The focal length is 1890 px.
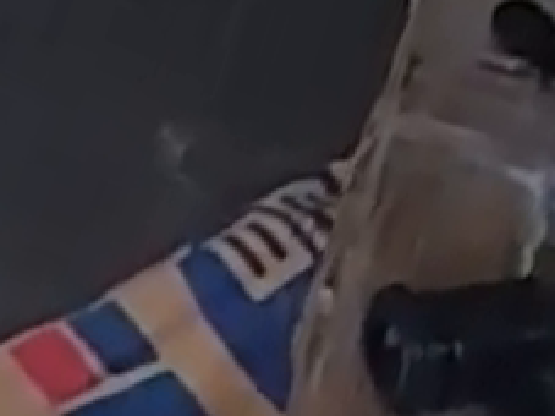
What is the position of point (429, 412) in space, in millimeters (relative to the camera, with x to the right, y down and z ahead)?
(32, 43, 401)

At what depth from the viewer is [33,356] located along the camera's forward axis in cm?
106.8

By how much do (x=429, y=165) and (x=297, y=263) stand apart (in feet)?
1.991

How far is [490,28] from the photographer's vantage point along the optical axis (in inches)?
19.95

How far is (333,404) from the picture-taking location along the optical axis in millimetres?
400

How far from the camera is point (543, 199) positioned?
46.4cm

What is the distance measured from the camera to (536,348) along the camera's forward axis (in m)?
0.389

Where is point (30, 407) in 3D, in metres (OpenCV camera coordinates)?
(-0.134, 0.108, 1.035)

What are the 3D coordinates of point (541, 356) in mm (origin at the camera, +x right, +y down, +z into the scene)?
(55, 31, 390)

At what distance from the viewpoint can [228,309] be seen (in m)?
1.077

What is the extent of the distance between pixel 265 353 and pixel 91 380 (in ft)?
0.335

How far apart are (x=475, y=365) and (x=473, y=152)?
0.089 metres

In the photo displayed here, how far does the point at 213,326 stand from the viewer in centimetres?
107.5

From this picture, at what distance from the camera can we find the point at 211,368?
1.053 m

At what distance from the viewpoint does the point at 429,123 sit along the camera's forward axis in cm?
47.4
